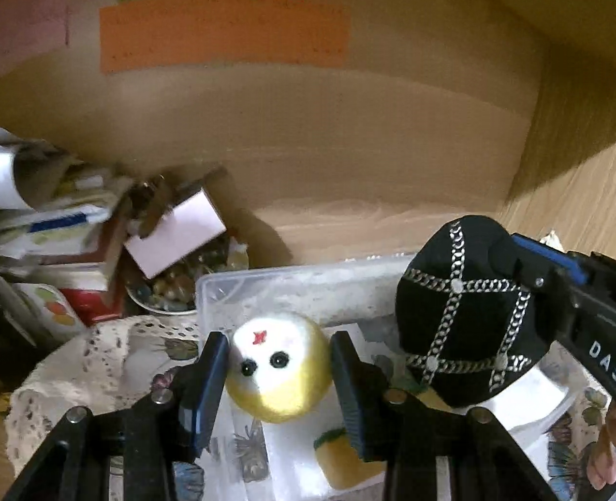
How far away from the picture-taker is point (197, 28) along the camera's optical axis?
0.17 metres

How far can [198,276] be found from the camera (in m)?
0.22

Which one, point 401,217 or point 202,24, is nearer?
point 202,24

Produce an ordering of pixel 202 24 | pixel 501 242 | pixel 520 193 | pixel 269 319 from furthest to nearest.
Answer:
pixel 520 193, pixel 202 24, pixel 501 242, pixel 269 319

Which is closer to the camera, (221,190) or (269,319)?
(269,319)

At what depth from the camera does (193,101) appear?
0.21 m

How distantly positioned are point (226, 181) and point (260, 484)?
0.814 feet

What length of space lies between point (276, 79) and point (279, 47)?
2.9cm

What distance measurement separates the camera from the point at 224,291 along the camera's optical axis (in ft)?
0.58

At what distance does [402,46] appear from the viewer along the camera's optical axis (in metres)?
0.23

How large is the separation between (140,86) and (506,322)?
0.30m

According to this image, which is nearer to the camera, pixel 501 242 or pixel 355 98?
pixel 501 242

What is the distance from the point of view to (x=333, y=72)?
0.23 metres

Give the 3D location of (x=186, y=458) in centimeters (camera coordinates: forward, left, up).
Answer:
(5.8, 3.0, -5.4)

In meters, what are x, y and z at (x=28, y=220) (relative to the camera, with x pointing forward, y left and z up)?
(0.118, 0.166, 0.021)

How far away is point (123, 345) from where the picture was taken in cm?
16.1

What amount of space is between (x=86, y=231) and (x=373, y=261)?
184mm

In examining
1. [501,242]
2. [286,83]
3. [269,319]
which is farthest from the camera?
[286,83]

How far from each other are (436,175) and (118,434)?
0.38 m

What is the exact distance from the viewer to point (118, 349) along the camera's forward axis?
0.16 m

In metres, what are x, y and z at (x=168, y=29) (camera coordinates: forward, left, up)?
(0.163, 0.101, 0.173)

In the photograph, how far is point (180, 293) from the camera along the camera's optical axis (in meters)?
0.20

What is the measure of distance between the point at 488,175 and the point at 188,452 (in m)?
0.45
